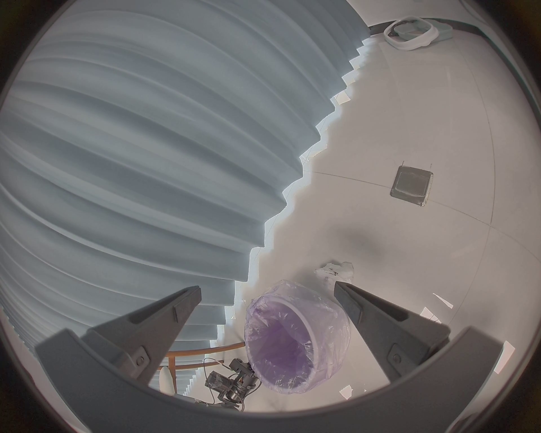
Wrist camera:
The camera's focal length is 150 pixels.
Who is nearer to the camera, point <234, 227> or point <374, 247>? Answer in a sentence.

Between point <234, 227> and point <374, 247>, the lens is nearest to point <374, 247>.

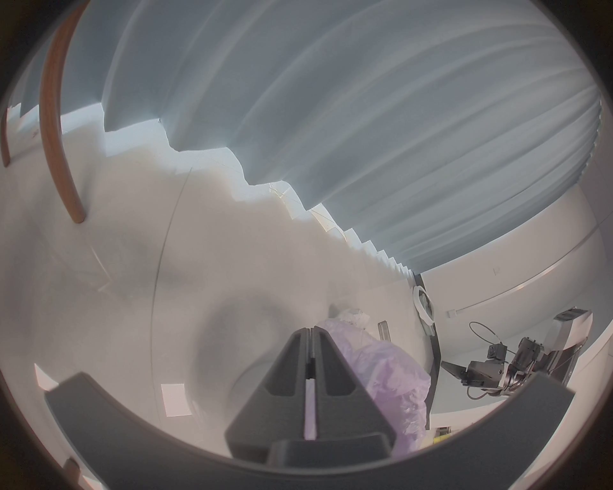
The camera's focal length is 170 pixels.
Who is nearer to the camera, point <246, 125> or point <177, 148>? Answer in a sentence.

Between point <246, 125> and point <177, 148>, the lens is nearest to point <177, 148>.

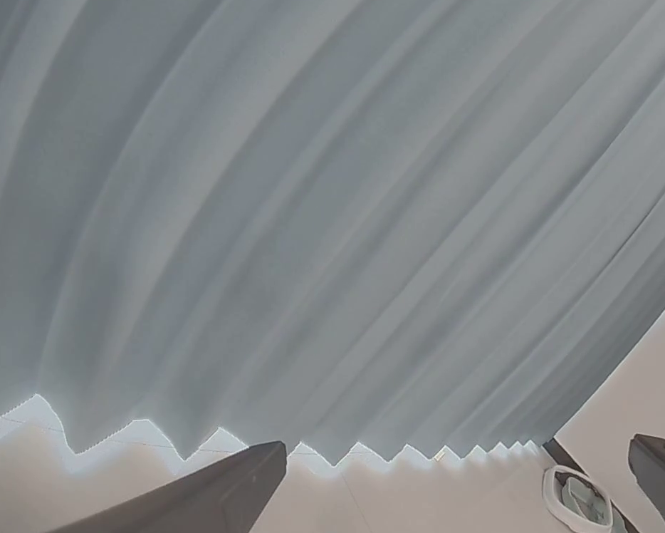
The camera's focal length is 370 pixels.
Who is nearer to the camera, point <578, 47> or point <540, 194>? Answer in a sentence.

Between point <578, 47> and point <540, 194>, the lens is nearest to point <578, 47>.

